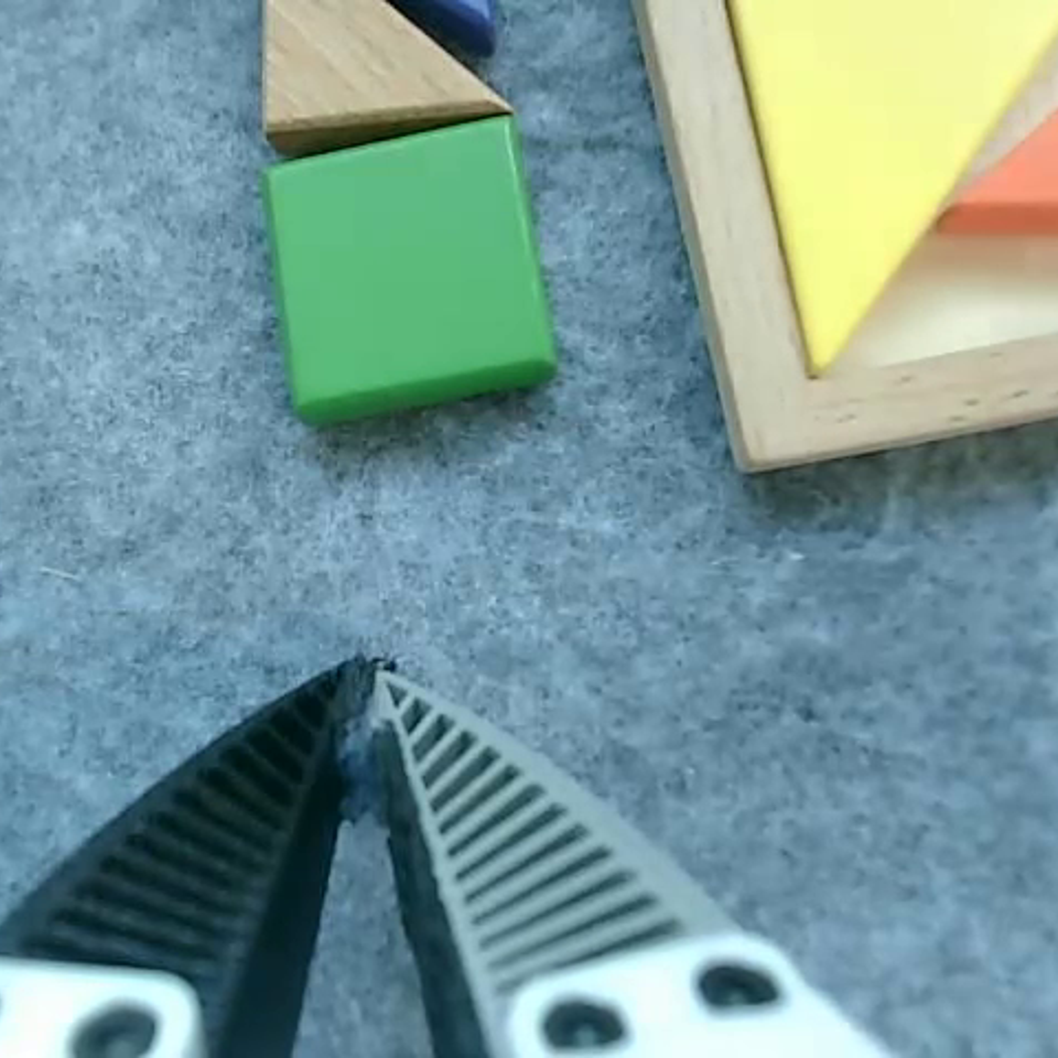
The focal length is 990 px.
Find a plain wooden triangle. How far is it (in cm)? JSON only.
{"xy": [371, 78], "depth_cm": 13.2}
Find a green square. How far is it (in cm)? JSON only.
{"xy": [406, 267], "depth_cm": 12.9}
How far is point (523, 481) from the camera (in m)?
0.13
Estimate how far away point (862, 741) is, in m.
0.12
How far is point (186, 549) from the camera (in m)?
0.14
